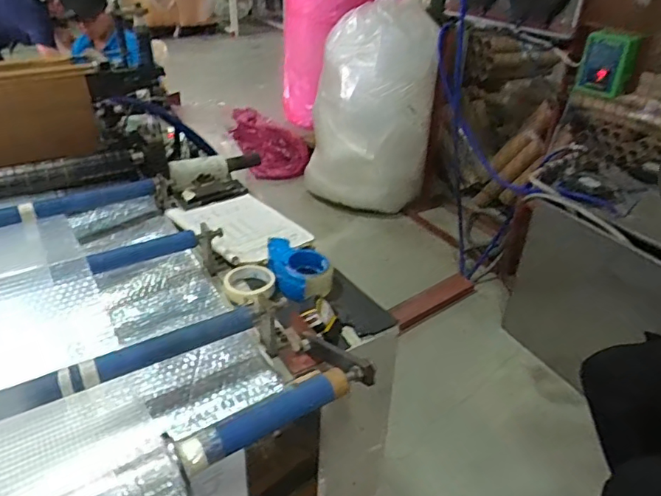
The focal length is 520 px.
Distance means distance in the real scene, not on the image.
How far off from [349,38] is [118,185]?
5.408 feet

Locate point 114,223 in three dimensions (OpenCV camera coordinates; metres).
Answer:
(-0.505, -0.058, 1.211)

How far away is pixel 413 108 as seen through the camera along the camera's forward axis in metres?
2.647

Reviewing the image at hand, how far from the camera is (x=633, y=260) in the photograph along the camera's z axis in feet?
4.988

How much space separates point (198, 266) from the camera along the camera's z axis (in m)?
1.027

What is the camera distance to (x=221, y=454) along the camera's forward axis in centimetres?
60.1

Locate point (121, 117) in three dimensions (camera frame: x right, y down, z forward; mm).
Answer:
(-535, -333, 1323)

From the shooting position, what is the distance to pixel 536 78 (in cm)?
238.0

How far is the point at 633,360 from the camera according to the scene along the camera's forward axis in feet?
3.459

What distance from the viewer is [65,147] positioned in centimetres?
131.0

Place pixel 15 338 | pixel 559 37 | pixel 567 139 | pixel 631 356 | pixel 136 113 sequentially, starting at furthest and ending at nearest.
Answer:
pixel 567 139
pixel 559 37
pixel 136 113
pixel 631 356
pixel 15 338

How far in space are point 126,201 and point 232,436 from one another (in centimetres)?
78.2

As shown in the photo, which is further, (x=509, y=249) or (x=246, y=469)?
(x=509, y=249)

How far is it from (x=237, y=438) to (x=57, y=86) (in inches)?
40.05

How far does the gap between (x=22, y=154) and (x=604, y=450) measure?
60.50 inches

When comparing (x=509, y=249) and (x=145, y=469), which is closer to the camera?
(x=145, y=469)

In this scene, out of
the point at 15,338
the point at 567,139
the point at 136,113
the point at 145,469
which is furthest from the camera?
the point at 567,139

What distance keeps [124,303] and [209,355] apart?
0.726ft

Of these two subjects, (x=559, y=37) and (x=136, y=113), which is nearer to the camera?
(x=136, y=113)

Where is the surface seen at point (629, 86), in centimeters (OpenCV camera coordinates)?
(104.7, -56.4, 181.0)

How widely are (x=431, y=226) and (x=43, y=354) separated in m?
2.365

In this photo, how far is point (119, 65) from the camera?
1.238 metres

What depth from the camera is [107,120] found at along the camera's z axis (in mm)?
1314
